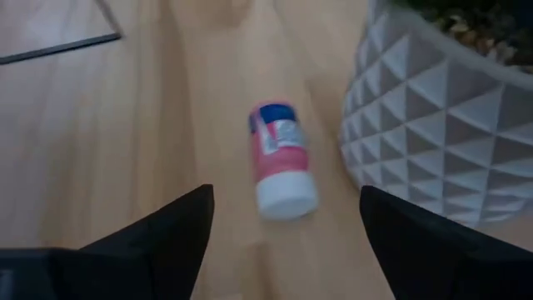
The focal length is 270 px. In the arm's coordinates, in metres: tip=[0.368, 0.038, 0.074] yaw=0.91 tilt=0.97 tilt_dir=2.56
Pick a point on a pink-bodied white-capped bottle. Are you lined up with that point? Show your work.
Pink-bodied white-capped bottle: pixel (287, 195)
Where the gripper would land if lowered straight down: (299, 254)
Error right in the image: about -0.004 m
Error up in the image: about 0.023 m
Image right, in the arm's axes = (cos(yaw), sin(yaw)) = (cos(0.91), sin(0.91)) = (0.614, 0.790)
Image up, in the arm's axes = (-sin(yaw), cos(yaw)) = (-0.790, 0.614)
Move = error right * image right + error up * image up = -0.004 * (0.614, 0.790) + 0.023 * (-0.790, 0.614) = (-0.021, 0.011) m
Goal = tip + move = (0.368, 0.038) + (-0.021, 0.011) = (0.347, 0.049) m
Length of the move = sqrt((-0.021)^2 + 0.011^2) = 0.024 m
Lined up (within 0.02 m)? 0.024 >= 0.02, so no
